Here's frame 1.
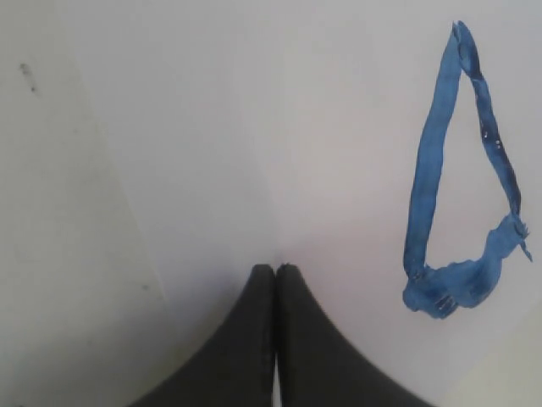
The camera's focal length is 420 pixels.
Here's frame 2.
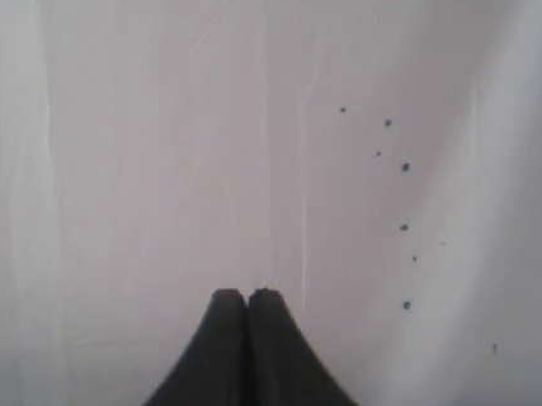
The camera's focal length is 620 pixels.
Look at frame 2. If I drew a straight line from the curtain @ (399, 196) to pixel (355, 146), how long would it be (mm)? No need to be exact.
75 mm
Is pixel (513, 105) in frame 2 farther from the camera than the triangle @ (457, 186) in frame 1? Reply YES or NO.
YES
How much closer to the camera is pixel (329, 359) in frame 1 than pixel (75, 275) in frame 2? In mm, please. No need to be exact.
645 mm
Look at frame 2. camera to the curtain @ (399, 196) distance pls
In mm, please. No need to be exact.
691 mm
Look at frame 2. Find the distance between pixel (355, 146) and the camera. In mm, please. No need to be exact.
672 mm
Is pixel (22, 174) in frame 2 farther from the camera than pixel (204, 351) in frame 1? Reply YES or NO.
YES
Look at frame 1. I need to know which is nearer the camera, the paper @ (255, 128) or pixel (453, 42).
the paper @ (255, 128)
